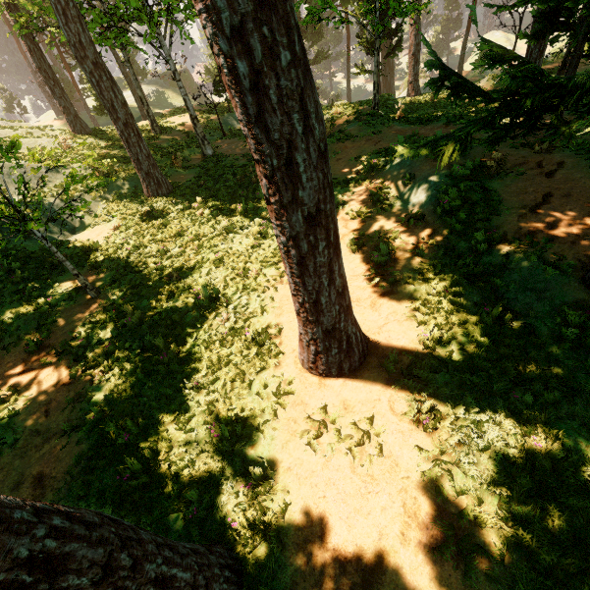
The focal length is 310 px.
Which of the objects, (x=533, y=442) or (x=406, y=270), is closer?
(x=533, y=442)

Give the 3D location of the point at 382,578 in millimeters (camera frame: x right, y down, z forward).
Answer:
(1073, 3479, 3860)

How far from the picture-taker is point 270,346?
7.04 metres

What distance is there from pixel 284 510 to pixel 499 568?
8.94 ft

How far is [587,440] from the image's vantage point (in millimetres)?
4416

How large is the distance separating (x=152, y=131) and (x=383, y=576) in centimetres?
2694

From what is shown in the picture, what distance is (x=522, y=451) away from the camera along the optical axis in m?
4.40

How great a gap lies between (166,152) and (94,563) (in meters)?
21.2

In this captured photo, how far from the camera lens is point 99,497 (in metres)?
5.39

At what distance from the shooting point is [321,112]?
351 centimetres

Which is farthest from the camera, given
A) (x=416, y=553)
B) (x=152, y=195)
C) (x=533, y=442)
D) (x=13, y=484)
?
(x=152, y=195)

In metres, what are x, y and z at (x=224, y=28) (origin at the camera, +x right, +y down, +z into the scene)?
(-0.61, -2.32, 2.73)

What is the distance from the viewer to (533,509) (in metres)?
3.98

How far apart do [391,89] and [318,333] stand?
163 ft

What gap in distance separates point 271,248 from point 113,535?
335 inches

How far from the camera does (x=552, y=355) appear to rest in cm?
539

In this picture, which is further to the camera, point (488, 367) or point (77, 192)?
point (77, 192)

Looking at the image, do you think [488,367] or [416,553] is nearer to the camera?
[416,553]

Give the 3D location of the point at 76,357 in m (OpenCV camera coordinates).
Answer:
(-5.83, 1.67, 8.30)

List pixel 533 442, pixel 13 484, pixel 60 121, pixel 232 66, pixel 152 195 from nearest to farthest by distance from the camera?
pixel 232 66
pixel 533 442
pixel 13 484
pixel 152 195
pixel 60 121

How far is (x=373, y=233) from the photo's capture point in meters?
9.29

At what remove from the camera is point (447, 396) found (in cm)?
519

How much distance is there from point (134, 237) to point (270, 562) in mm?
12155
